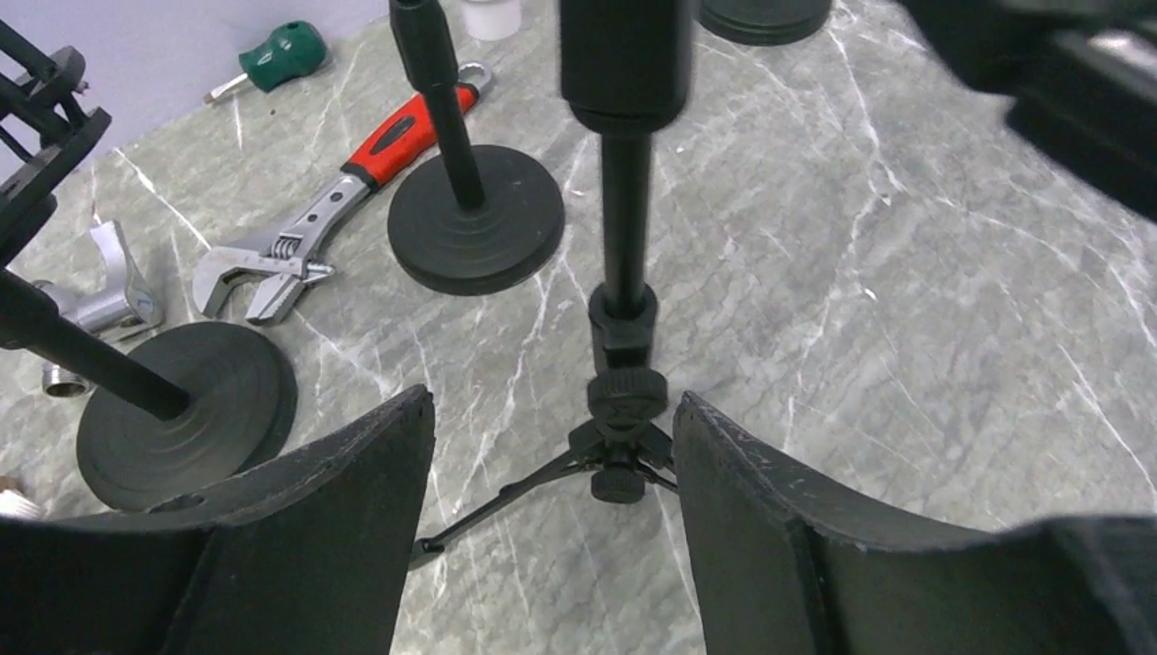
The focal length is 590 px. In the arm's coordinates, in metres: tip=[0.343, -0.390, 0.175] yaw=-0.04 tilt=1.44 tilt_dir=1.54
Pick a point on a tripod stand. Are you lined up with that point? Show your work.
Tripod stand: at (626, 343)
Going straight down, the gripper lands at: (575, 539)
Offset right in the picture ≈ 0.019 m
Offset up in the picture ≈ 0.015 m
Picture right, in the arm's axes = (cos(yaw), sin(yaw)) = (cos(-0.04), sin(-0.04)) = (0.999, -0.040)
Picture up, in the arm's axes = (-sin(yaw), cos(yaw)) = (0.040, 0.999)
Move = offset right * picture right + offset up * picture up = 0.019 * (0.999, -0.040) + 0.015 * (0.040, 0.999) = (0.020, 0.014) m
New position = tip + move = (0.343, -0.390) + (0.020, 0.014) = (0.363, -0.376) m
Distance to move = sqrt(0.020^2 + 0.014^2) = 0.024 m
Lined up (within 0.02 m)? 0.024 >= 0.02, so no
